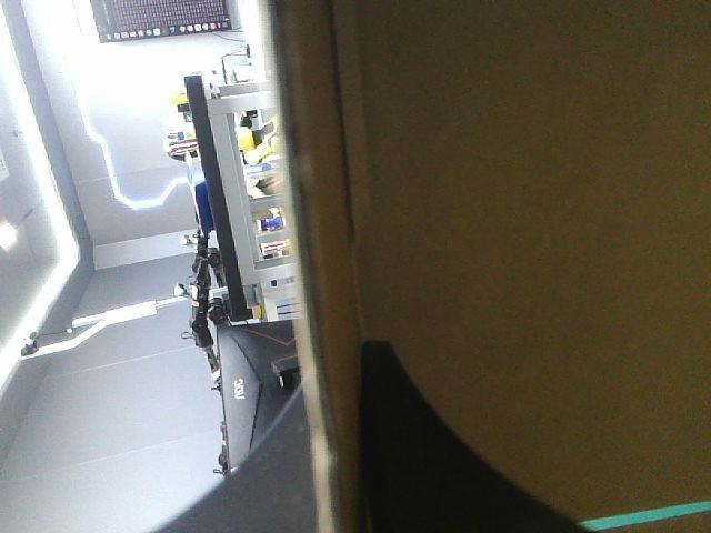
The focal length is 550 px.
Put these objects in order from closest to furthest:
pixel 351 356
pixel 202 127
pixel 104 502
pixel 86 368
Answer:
pixel 351 356 → pixel 202 127 → pixel 104 502 → pixel 86 368

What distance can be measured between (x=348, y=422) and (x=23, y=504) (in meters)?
3.054

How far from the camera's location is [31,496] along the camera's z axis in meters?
2.535

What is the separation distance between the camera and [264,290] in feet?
5.561

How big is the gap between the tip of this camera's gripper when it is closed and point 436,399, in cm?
5.2

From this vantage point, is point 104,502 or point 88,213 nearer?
point 104,502

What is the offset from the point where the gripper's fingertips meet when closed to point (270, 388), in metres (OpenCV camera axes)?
(-0.207, 0.350, 1.287)

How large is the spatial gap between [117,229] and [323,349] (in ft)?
15.427

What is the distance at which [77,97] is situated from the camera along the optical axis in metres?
4.197

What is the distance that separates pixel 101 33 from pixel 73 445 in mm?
2976

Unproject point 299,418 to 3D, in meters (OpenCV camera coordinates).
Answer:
(-0.008, 0.028, 0.086)

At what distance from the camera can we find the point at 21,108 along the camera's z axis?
3.880 metres

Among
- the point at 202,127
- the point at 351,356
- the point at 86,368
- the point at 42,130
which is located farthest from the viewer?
the point at 42,130

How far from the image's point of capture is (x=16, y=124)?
150.08 inches

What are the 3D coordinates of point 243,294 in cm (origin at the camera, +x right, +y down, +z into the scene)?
(-32.0, 16.7, 163.9)

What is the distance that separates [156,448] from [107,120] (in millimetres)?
2649

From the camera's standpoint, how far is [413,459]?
0.074 metres

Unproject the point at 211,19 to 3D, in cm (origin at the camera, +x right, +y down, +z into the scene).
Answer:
(-109.3, -172.9, 434.5)

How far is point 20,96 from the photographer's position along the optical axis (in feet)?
12.722

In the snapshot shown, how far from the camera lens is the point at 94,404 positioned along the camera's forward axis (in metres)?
3.012

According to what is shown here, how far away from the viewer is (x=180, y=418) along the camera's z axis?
2899mm

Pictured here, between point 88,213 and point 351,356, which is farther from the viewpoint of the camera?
point 88,213

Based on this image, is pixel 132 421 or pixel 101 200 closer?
pixel 132 421

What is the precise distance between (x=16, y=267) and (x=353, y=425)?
393.8 centimetres

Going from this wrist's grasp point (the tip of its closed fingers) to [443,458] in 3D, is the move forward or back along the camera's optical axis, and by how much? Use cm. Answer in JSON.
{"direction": "back", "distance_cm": 4.6}

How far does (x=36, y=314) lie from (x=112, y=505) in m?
1.527

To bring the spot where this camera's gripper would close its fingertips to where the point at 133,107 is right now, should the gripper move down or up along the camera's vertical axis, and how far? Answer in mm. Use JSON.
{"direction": "up", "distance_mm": 1061}
